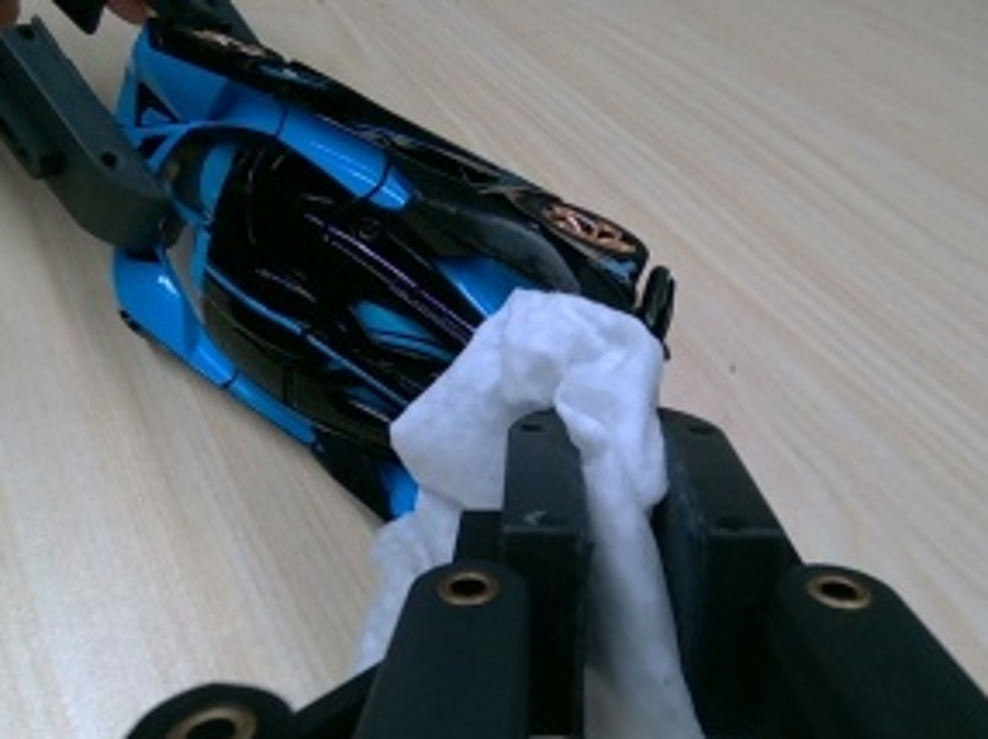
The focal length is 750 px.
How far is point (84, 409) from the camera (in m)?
0.167
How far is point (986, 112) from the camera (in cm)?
30.2
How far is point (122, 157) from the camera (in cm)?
15.3
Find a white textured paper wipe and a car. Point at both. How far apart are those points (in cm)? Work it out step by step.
White textured paper wipe: pixel (564, 353), depth ≈ 9.2 cm
Car: pixel (354, 236), depth ≈ 15.3 cm
Offset in the image plane ≈ 5.0 cm
Depth offset = 15.3 - 9.2 = 6.1 cm
Straight-line distance = sqrt(offset in the image plane^2 + depth offset^2) = sqrt(5.0^2 + 6.1^2) = 7.9 cm
